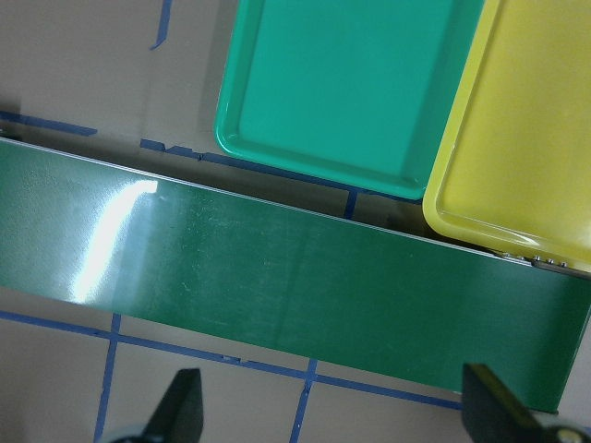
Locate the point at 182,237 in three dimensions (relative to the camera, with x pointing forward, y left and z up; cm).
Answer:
(43.2, 11.6, -1.6)

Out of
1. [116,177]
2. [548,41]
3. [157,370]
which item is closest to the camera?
[116,177]

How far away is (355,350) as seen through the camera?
1.466ft

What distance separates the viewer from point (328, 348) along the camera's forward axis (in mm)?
447

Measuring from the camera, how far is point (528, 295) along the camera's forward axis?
1.427 feet

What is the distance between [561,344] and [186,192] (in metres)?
0.414

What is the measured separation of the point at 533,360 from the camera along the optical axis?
44.6 centimetres

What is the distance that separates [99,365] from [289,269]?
0.947 feet

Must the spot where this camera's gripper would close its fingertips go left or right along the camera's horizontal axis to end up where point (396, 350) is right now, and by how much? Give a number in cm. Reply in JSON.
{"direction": "right", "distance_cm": 9.1}

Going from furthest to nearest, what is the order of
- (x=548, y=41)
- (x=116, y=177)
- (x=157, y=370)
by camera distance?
(x=157, y=370) > (x=548, y=41) > (x=116, y=177)

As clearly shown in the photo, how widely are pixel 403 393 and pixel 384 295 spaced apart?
0.561 feet

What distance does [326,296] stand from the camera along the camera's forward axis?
438mm

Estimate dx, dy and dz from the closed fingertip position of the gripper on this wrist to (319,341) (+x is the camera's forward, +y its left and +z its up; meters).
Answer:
(0.286, -0.011, -0.066)

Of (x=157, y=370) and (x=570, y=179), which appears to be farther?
(x=157, y=370)

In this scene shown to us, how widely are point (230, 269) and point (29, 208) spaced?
0.692 ft

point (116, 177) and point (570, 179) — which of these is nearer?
point (116, 177)

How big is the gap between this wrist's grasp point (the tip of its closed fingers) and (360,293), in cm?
28.2

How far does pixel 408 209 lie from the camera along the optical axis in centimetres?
49.4

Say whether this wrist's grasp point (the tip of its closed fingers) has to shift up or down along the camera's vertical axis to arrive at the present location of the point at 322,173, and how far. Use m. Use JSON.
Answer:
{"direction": "up", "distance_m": 0.109}

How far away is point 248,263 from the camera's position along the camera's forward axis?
435 mm

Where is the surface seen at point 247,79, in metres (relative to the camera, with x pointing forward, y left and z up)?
(0.472, 0.054, 0.156)

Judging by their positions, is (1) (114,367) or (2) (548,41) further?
(1) (114,367)

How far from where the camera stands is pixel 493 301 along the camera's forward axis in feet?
1.432

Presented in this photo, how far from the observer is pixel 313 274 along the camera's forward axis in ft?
1.427

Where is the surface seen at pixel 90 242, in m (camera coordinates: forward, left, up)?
(0.434, 0.210, -0.021)

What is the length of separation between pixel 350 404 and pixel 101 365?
314 mm

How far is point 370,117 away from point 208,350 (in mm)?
337
